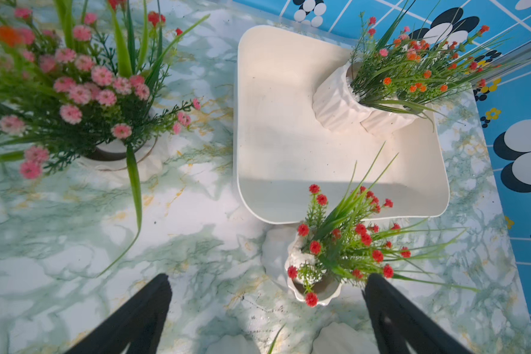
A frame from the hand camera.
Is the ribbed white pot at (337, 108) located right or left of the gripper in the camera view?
right
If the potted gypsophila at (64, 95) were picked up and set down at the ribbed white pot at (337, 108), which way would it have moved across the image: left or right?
right
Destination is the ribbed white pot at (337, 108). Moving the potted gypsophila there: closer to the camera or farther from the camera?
farther
